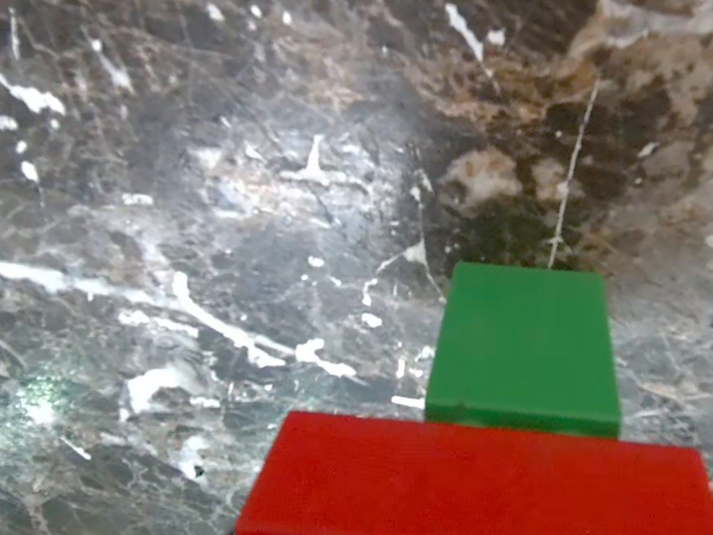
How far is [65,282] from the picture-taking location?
0.526 feet

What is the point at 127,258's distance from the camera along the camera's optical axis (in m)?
0.151

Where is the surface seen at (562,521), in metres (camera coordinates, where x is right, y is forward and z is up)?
(0.027, 0.074, -0.031)

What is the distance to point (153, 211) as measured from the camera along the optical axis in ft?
0.463

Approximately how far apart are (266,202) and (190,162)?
0.057 ft

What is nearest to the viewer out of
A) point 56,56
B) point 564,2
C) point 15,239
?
point 564,2

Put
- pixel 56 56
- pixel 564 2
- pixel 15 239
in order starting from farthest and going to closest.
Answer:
pixel 15 239
pixel 56 56
pixel 564 2

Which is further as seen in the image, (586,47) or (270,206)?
(270,206)

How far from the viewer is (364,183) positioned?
12.2 centimetres

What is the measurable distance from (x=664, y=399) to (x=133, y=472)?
0.154 meters

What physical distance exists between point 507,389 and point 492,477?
1.6 centimetres

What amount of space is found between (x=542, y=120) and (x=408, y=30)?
2.9 centimetres

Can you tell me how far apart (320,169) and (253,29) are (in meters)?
0.028

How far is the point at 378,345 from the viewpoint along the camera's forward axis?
0.471ft

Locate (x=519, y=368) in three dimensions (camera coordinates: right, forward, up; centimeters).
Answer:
(2.8, 9.6, -1.6)

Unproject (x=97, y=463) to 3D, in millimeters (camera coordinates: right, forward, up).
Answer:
(-73, 197, -52)

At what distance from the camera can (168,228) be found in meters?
0.142

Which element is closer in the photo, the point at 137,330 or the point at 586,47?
the point at 586,47

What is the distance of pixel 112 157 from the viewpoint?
136 millimetres

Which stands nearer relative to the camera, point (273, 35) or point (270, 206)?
point (273, 35)

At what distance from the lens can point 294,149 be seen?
4.81 inches

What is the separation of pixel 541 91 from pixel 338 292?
0.064 metres

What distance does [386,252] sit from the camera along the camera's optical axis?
129 mm
